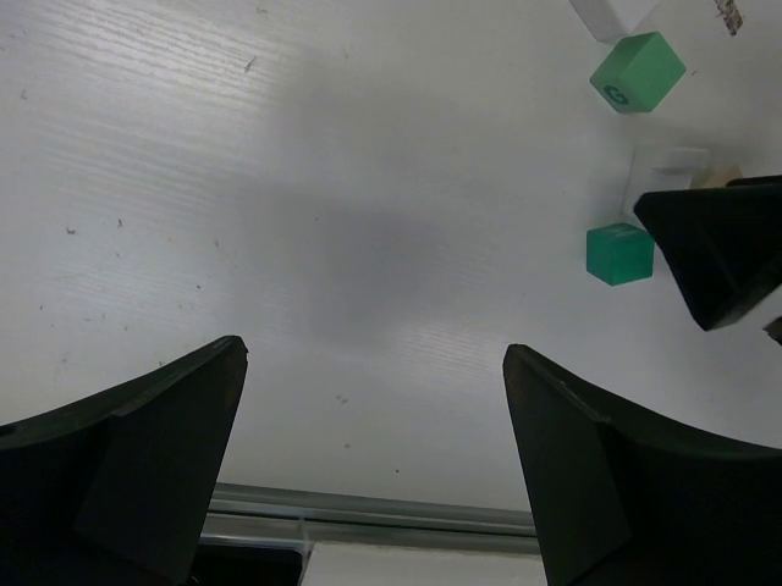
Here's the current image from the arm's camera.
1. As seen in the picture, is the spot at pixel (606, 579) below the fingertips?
Yes
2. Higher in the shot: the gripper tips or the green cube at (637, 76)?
The green cube at (637, 76)
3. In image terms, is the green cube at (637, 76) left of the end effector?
No
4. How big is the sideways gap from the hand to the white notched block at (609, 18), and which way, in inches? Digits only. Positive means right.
4.7
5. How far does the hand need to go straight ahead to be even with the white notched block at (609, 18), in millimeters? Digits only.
189
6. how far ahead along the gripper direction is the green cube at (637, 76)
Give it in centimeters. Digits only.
17.2
